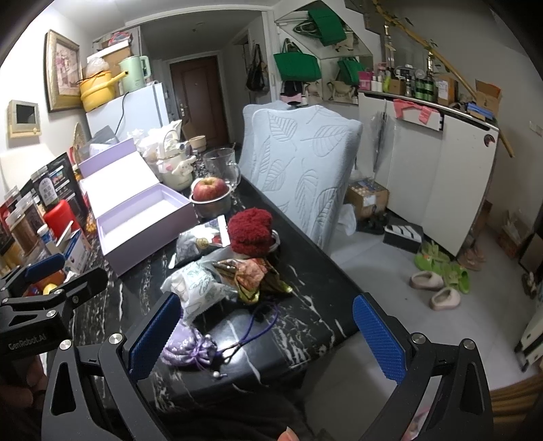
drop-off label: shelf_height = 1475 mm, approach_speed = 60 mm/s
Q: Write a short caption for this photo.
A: A robot gripper reaches over a cluttered dark countertop in a lived-in kitchen.
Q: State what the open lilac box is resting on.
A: The open lilac box is on the dark countertop.
Q: What's farther from the viewpoint: pixel (164,157) or pixel (261,230)?
A: pixel (164,157)
Q: quick check: pixel (317,187) or the sachet at (190,346) closer to cam?
A: sachet at (190,346)
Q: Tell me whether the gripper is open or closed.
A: Open
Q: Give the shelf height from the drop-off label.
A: 1475 mm
